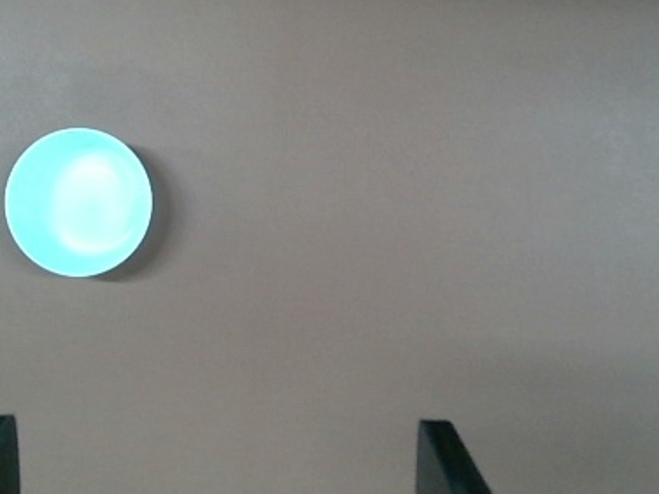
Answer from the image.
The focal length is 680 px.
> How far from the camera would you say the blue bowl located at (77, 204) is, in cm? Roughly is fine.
56 cm.
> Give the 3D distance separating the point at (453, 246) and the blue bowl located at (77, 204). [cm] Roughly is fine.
Roughly 32 cm.
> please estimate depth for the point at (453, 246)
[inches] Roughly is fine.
Estimated at 23 in.
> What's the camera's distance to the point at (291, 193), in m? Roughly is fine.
Around 0.58 m.
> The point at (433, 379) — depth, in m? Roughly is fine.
0.59 m or so.
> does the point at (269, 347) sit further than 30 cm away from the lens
Yep.
